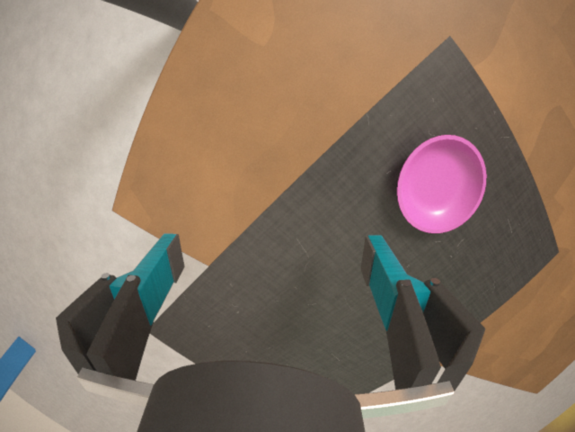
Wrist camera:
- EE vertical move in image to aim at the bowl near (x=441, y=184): up
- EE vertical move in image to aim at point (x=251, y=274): down
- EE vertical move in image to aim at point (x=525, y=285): down
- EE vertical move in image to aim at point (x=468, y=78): up
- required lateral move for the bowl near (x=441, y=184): right
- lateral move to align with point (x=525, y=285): 281 millimeters to the right
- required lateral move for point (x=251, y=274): left
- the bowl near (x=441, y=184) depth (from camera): 206 millimeters
